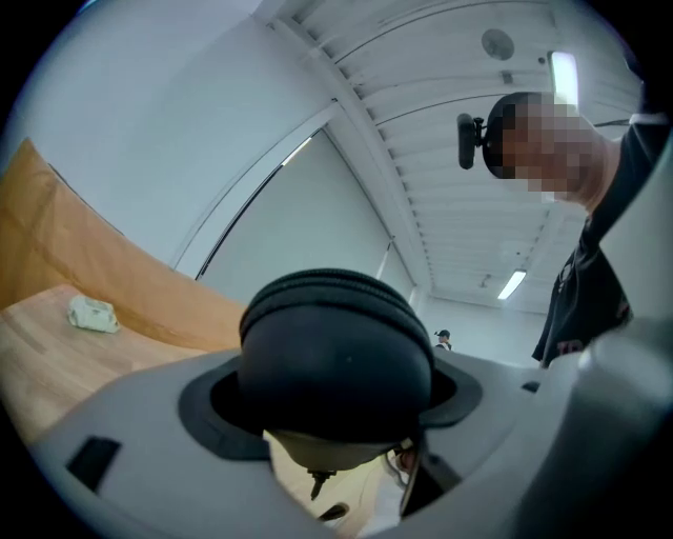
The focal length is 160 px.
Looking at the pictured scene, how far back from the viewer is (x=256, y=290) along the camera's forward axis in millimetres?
901

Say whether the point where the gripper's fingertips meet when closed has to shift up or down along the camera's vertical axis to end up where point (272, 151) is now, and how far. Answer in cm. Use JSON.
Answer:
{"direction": "up", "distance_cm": 68.9}

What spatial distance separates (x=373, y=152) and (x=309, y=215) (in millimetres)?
982

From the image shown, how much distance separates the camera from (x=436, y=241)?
8.191 feet

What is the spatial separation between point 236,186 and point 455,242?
9.835ft

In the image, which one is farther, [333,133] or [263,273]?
[333,133]

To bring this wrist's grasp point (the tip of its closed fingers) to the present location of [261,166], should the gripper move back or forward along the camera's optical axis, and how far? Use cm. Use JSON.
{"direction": "forward", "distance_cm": 57.7}

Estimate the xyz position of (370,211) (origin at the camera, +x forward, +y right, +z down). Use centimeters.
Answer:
(190.6, 42.2, -70.9)

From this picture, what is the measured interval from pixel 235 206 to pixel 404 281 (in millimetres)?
3171

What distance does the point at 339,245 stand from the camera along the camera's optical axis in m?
1.493

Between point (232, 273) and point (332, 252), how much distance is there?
855mm

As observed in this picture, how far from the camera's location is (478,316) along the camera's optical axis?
9.847 ft

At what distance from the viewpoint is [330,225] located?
1384 mm

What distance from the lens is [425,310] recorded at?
381.2cm

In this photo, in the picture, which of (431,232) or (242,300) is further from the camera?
(431,232)

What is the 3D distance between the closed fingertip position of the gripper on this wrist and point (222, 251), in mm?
877

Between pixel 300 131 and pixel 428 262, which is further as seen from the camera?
pixel 428 262

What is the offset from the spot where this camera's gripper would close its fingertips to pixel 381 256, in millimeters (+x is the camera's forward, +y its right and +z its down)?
(2114, 624, -214)

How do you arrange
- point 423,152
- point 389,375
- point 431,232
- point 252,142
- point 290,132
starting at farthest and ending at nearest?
point 431,232 > point 423,152 > point 290,132 > point 252,142 > point 389,375

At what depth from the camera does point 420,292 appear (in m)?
3.638

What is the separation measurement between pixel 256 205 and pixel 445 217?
2383mm

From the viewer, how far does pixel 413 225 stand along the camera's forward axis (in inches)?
91.45

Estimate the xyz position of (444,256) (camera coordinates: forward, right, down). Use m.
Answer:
(2.725, 2.070, -0.216)

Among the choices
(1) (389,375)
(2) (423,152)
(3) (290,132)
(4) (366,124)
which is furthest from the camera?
(2) (423,152)

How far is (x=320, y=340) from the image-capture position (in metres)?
0.073

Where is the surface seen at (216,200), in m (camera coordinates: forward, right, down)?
(0.573, -0.536, -0.297)

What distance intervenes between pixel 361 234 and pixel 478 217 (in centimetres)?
170.7
